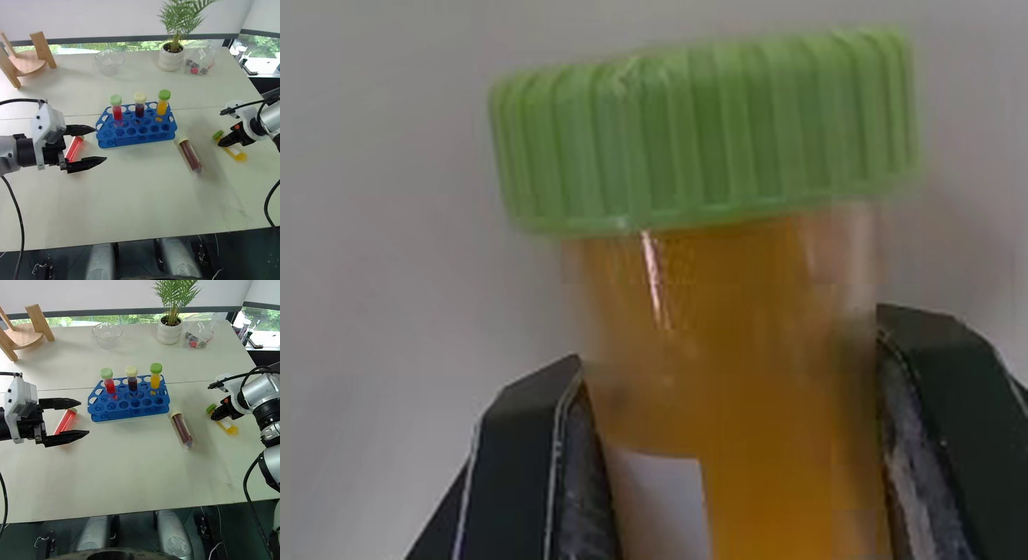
The spot at pixel [762, 392] is at a depth of 0.083 metres.
The cap at pixel [711, 133] is at a depth of 0.077 metres.
The spot at pixel [770, 453] is at a depth of 0.084 metres.
The spot at pixel [809, 72] is at a depth of 0.078 metres.
